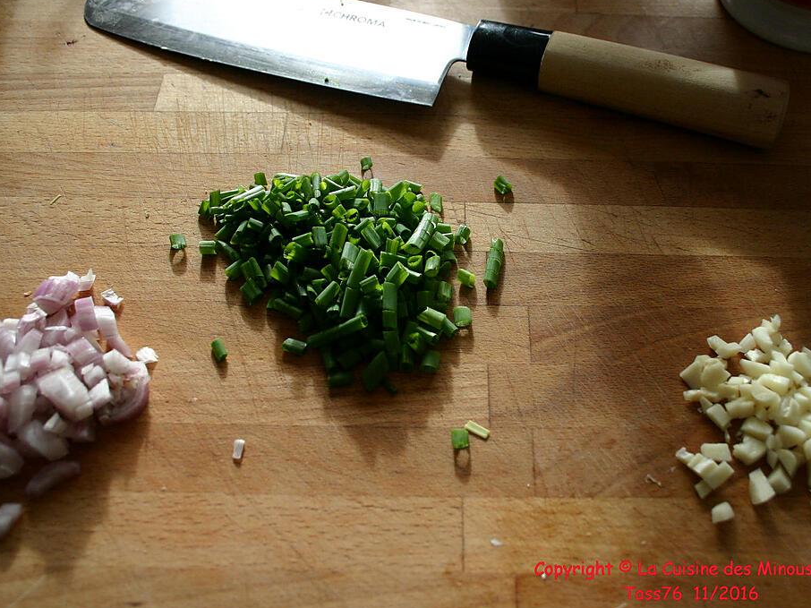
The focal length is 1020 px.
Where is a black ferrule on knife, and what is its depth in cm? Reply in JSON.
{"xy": [507, 52], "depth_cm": 42.3}
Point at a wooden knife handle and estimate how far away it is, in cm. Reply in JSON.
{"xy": [635, 81], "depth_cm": 41.3}
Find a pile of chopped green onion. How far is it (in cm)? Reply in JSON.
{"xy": [344, 268], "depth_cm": 36.0}
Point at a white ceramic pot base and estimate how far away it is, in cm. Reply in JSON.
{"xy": [796, 20], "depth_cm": 44.7}
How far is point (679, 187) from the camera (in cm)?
40.4
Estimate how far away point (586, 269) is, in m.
0.381
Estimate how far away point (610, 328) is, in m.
0.367
